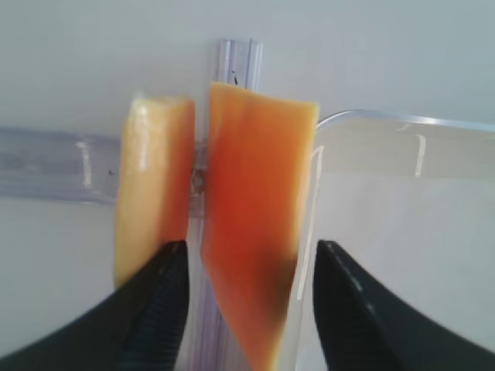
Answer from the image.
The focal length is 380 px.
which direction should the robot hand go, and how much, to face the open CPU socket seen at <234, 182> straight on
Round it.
I don't see the open CPU socket anywhere in the frame.

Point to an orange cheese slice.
<255, 225>

